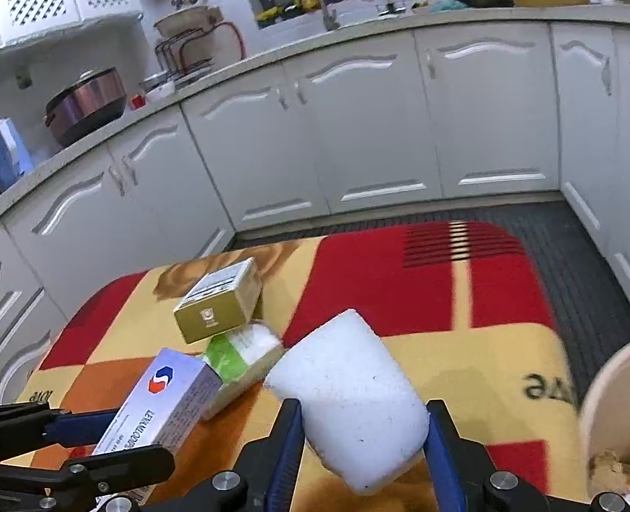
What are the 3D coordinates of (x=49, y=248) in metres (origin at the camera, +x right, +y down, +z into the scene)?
(-0.692, -0.053, 0.780)

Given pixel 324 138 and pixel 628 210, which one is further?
pixel 324 138

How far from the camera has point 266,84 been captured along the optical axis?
1.243m

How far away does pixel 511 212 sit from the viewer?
1231 mm

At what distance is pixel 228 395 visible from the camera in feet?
0.748

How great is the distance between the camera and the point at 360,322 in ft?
0.425

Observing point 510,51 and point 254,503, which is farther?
point 510,51

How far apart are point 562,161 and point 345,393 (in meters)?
1.373

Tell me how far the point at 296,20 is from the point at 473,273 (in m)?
1.748

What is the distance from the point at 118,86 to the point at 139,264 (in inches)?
26.26

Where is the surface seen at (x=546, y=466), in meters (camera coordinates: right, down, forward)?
(0.110, 0.098, 0.130)

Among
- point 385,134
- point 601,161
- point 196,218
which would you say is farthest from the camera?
point 196,218

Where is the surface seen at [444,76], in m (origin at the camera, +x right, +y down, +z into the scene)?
(0.407, -0.621, 1.083)

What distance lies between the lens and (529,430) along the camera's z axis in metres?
0.149

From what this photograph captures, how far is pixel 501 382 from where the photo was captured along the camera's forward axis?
0.179 metres

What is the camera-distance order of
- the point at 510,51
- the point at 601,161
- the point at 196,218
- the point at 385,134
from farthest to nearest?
1. the point at 196,218
2. the point at 385,134
3. the point at 510,51
4. the point at 601,161

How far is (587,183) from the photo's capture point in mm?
899

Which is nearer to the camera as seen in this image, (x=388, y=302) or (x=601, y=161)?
(x=388, y=302)

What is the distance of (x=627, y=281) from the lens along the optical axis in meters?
0.668

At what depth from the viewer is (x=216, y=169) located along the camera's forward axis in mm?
1500

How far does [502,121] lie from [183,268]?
115.6 centimetres

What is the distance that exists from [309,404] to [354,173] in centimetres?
133.5

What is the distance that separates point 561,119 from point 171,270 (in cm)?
126.6
